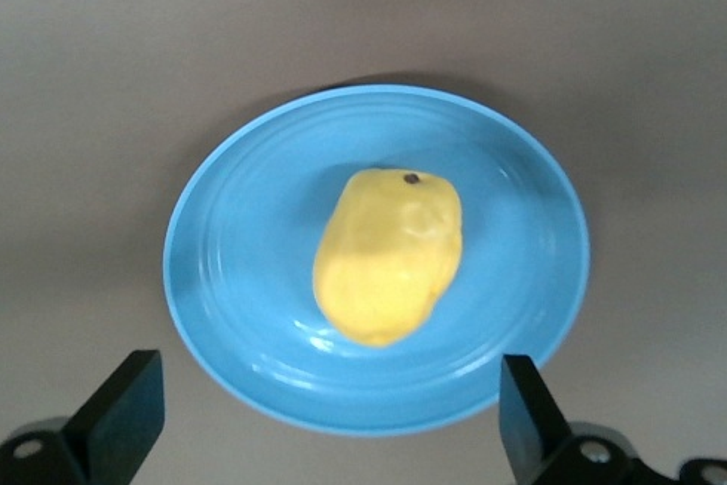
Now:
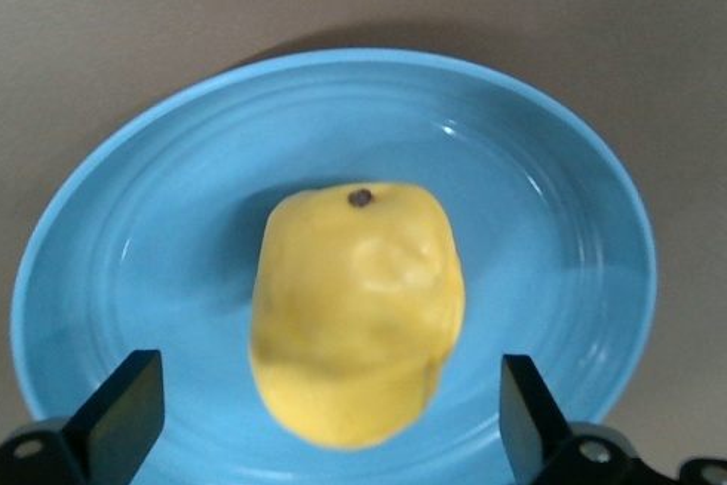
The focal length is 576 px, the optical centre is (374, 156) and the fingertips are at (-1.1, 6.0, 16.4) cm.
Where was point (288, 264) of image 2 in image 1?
[360, 209]
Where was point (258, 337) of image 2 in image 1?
[327, 254]
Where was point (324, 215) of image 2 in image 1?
[388, 184]
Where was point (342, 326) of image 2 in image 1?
[385, 253]
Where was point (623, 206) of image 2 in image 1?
[571, 220]
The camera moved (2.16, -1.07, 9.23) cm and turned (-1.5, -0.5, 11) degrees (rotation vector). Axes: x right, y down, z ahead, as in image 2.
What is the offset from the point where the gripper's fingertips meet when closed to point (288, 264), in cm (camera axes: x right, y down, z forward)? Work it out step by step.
In image 1: (360, 209)
Lens distortion: small
Corrected for the turn = (360, 209) rotated by (1.5, 0.5, -11) degrees = (374, 195)
Disparity in x = 374 - 288 = 86 px
Pixels from centre = 374 - 374 = 0 px
Depth = (focal length × move right - pixels from centre × move ahead) / disparity = (576 × 2.16 - 0 × 9.23) / 86 = (1244.16 - 0) / 86 = 1244.16 / 86 = 14.5 cm
Right of the camera = (x - centre x) × depth / focal length = (288 - 374) × 14.5 / 576 = -2.2 cm
Down from the camera = (y - centre y) × depth / focal length = (264 - 156) × 14.5 / 576 = 2.7 cm
From the fingertips = (right, down, depth) - fingertips = (-2.2, 2.7, 14.5) - (-1.1, 6.0, 16.4) = (-1.1, -3.3, -1.9) cm
Would closing now pinch that exact spot? no
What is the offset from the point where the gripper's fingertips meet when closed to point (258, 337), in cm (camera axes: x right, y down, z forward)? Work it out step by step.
In image 1: (327, 254)
Lens distortion: small
Corrected for the turn = (327, 254) rotated by (1.5, 0.5, -11) degrees = (350, 245)
Disparity in x = 350 - 258 = 92 px
Pixels from centre = 350 - 374 = -24 px
Depth = (focal length × move right - pixels from centre × move ahead) / disparity = (576 × 2.16 - (-24) × 9.23) / 92 = (1244.16 - (-221.52)) / 92 = 1465.68 / 92 = 15.9 cm
Right of the camera = (x - centre x) × depth / focal length = (258 - 374) × 15.9 / 576 = -3.2 cm
Down from the camera = (y - centre y) × depth / focal length = (337 - 156) × 15.9 / 576 = 5.0 cm
From the fingertips = (right, down, depth) - fingertips = (-3.2, 5.0, 15.9) - (-1.1, 6.0, 16.4) = (-2.1, -1.0, -0.5) cm
Would closing now pinch that exact spot? maybe
